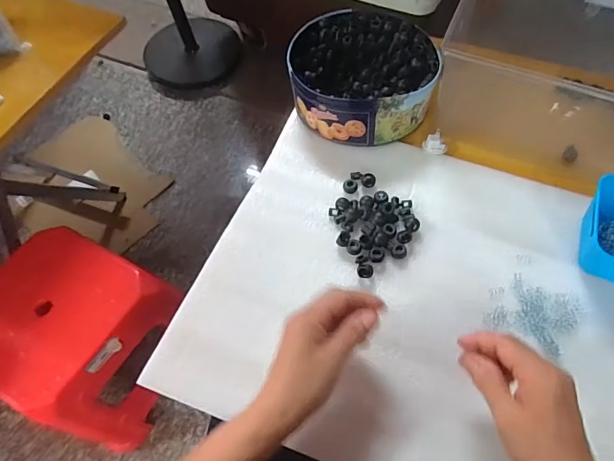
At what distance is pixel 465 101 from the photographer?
53.6 cm

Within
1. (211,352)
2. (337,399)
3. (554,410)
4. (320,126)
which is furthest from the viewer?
(320,126)

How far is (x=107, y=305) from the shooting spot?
0.690 m

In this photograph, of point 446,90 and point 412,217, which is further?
point 446,90

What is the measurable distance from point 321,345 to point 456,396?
16.3 cm

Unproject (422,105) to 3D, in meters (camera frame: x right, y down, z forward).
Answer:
(0.149, -0.160, 0.505)

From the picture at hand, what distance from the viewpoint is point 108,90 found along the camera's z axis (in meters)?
1.392

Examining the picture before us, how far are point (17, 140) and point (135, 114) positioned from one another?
32.2 cm

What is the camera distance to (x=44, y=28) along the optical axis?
76.0cm

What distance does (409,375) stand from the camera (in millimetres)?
403

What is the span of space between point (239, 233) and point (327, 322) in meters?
0.179

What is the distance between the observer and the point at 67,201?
1.116 meters

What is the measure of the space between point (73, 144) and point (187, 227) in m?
0.464

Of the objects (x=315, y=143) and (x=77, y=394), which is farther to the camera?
(x=77, y=394)

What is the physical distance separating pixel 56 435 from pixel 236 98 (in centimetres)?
94.8

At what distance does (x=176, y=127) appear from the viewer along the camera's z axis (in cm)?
127.9

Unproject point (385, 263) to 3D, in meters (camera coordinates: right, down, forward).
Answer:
(0.090, 0.037, 0.454)

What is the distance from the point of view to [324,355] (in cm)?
32.6

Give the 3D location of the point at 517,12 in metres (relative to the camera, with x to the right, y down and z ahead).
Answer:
(0.767, -0.793, 1.385)

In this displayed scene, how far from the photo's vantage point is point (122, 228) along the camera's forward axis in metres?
1.133

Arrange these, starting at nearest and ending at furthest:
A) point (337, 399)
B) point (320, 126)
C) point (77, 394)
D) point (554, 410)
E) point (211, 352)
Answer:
1. point (554, 410)
2. point (337, 399)
3. point (211, 352)
4. point (320, 126)
5. point (77, 394)

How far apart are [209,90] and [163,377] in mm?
1090
